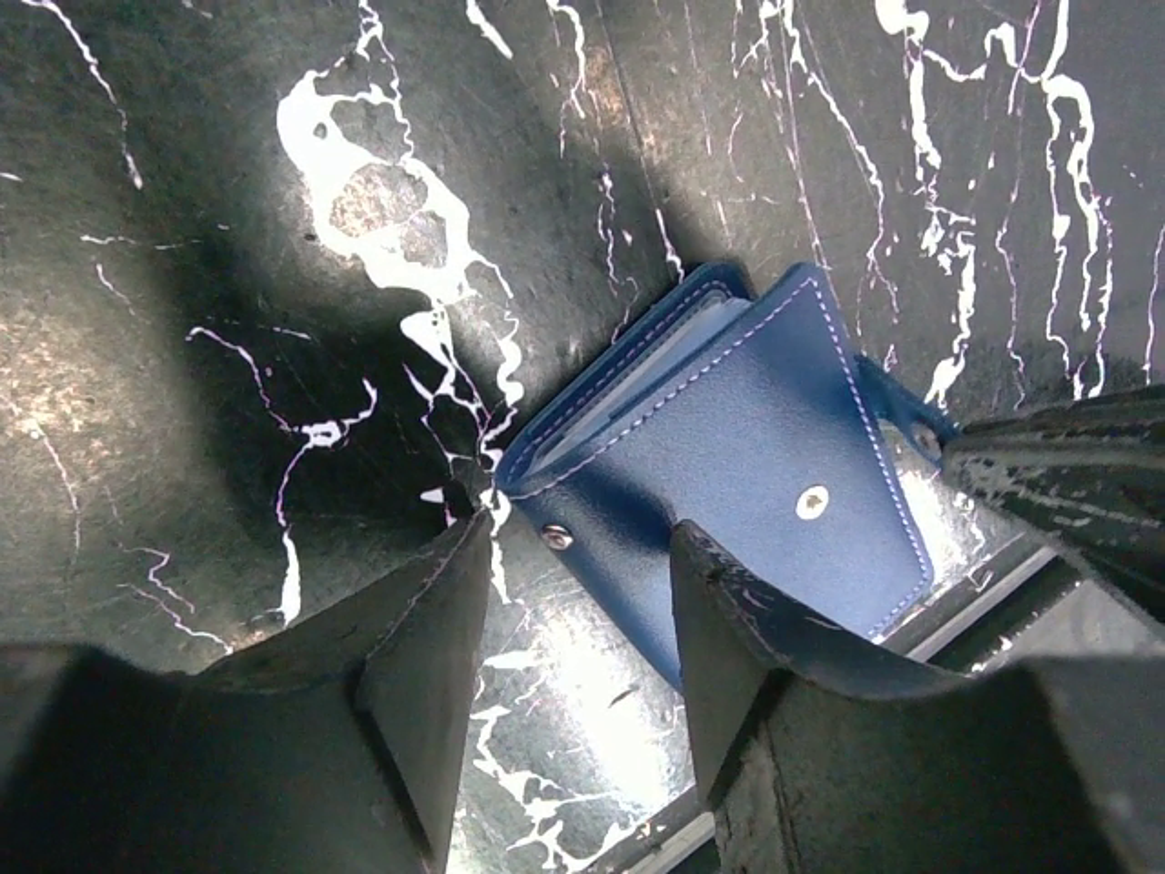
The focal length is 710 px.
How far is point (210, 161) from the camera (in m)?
0.111
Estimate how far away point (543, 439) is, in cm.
14.6
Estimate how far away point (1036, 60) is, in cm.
18.2
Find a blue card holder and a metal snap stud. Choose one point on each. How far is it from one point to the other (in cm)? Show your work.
Blue card holder: pixel (730, 414), depth ~ 14.9 cm
Metal snap stud: pixel (556, 536), depth ~ 14.6 cm
Difference across the image ~ 4.4 cm
Depth difference = 14.9 - 14.6 = 0.3 cm
Distance = sqrt(difference across the image**2 + depth difference**2) = sqrt(4.4**2 + 0.3**2) = 4.4 cm
